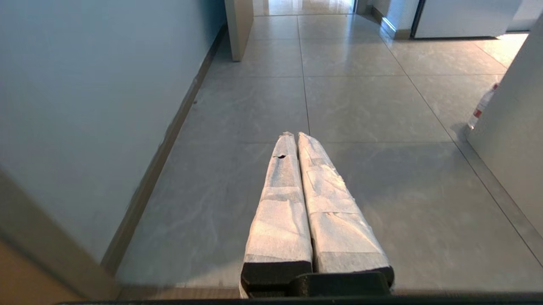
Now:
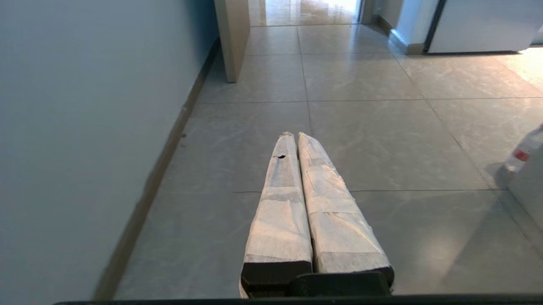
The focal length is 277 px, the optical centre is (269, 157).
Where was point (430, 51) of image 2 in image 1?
[416, 36]
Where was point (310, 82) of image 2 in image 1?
[306, 62]
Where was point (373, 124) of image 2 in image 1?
[360, 94]
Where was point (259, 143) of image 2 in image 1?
[260, 108]
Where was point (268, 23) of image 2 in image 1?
[270, 12]
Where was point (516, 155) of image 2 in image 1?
[474, 114]
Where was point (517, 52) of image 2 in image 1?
[495, 38]
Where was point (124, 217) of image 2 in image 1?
[151, 153]
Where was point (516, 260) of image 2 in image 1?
[464, 189]
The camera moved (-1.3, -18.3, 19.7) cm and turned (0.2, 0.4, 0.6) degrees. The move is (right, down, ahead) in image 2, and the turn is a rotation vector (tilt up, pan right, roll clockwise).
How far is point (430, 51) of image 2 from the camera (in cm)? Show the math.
Same point in image 1: (416, 36)
Lens distortion: small
Corrected for the turn = (416, 36) rotated by (-0.2, -0.4, -0.6) degrees = (412, 36)
Shift in x = 412 - 430 = -18 px
Pixels from centre = 412 - 269 = 143 px
Depth = (focal length * move right - pixels from centre * move ahead) / shift = (277 * (-1.3) - 143 * 19.7) / (-18) = (-360.1 - 2817.1) / (-18) = -3177.2 / (-18) = 176.5 cm
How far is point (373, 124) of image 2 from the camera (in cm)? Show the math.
Same point in image 1: (360, 94)
Lens distortion: small
Corrected for the turn = (360, 94) rotated by (-0.2, -0.4, -0.6) degrees = (357, 94)
Shift in y = 94 - 124 = -30 px
Pixels from centre = 94 - 157 = -63 px
Depth = (focal length * move down - pixels from centre * move ahead) / shift = (277 * (-18.3) - (-63) * 19.7) / (-30) = (-5069.1 - (-1241.1)) / (-30) = -3828 / (-30) = 127.6 cm
